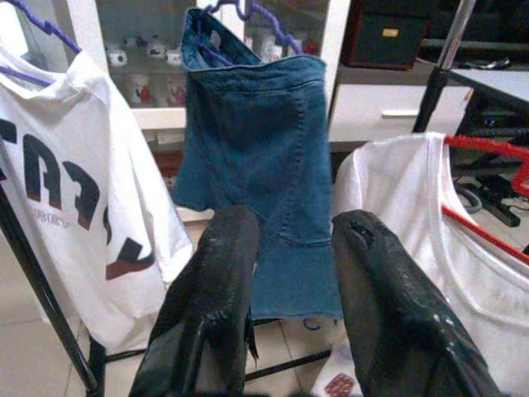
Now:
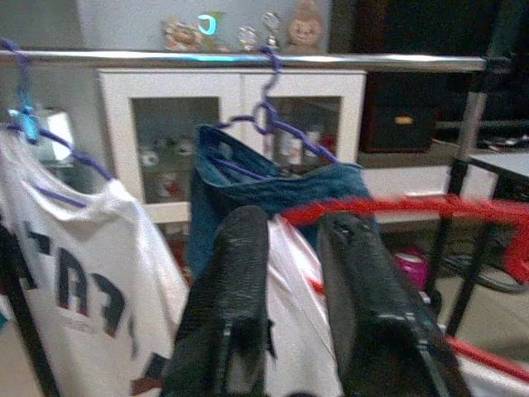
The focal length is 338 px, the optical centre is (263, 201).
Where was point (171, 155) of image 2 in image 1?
[142, 56]
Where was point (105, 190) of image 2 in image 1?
[74, 65]
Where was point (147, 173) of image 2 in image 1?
[115, 74]
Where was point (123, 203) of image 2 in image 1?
[94, 79]
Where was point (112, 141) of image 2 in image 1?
[74, 34]
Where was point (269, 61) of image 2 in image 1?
out of view
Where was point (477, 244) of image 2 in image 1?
hidden
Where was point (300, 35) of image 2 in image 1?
out of view
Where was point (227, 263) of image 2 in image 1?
on the gripper
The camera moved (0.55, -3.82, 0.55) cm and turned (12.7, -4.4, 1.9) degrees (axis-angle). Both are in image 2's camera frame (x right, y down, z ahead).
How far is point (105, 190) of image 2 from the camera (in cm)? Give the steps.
Match in image 1: (74, 65)
Lens distortion: small
Without the rotation = (74, 65) rotated by (-12.7, 4.4, -1.9) degrees = (114, 155)
Disparity in y = 155 - 190 = -35 px
Pixels from centre = 155 - 201 = -46 px
Depth = (focal length * move down - pixels from centre * move ahead) / disparity = (338 * (-3.82) - (-46) * 0.55) / (-35) = (-1291.16 - (-25.3)) / (-35) = -1265.86 / (-35) = 36.2 cm
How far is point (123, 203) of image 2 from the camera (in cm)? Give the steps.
Match in image 1: (94, 79)
Lens distortion: small
Without the rotation = (94, 79) rotated by (-12.7, 4.4, -1.9) degrees = (130, 166)
Disparity in y = 166 - 203 = -37 px
Pixels from centre = 166 - 201 = -35 px
Depth = (focal length * move down - pixels from centre * move ahead) / disparity = (338 * (-3.82) - (-35) * 0.55) / (-37) = (-1291.16 - (-19.25)) / (-37) = -1271.91 / (-37) = 34.4 cm
